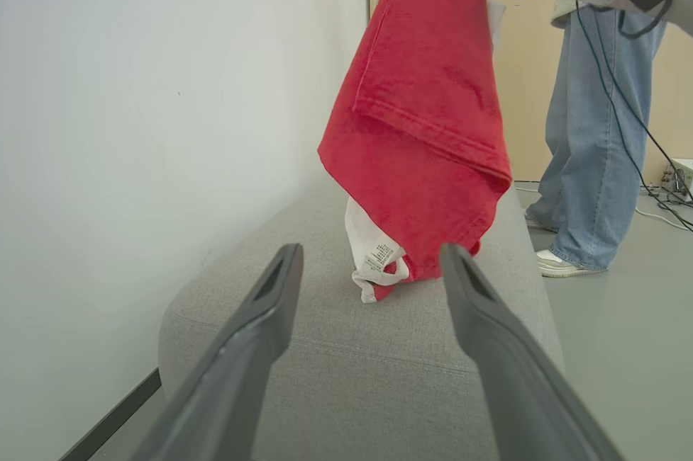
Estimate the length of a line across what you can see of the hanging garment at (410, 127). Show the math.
Actual size: about 19.3 cm
Edges: (322, 139), (501, 115)
Apparent size = sqrt((501 - 322)^2 + (139 - 115)^2) = 181 px
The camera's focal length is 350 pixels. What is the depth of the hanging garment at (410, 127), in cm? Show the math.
Distance = focal length * actual size / apparent size = 350 * 19.3 / 181 = 37.3 cm
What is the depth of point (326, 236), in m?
0.632
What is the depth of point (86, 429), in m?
0.666
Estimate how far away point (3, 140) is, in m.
0.498
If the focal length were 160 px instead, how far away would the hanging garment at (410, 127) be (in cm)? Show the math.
Distance = focal length * actual size / apparent size = 160 * 19.3 / 181 = 17.1 cm
